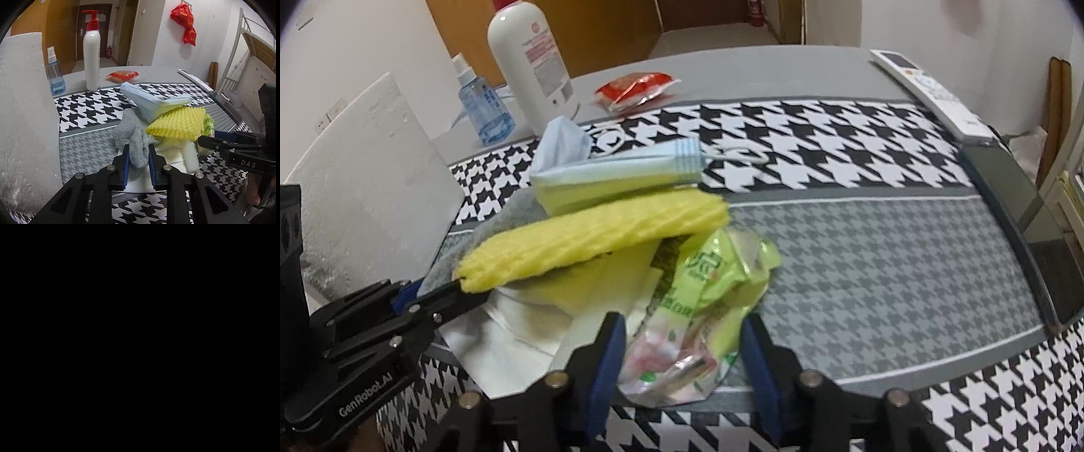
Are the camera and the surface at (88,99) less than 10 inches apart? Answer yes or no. yes
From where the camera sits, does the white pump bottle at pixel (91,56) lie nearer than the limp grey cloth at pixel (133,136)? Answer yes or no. no
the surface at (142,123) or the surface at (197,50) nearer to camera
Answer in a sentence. Pretty sure it's the surface at (142,123).
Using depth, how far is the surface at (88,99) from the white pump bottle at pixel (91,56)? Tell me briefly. Roughly 4 inches in a straight line.
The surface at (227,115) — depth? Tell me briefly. Roughly 11 inches from the viewpoint.
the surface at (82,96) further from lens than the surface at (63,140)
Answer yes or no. yes
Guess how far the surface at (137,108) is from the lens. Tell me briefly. Approximately 8 inches.
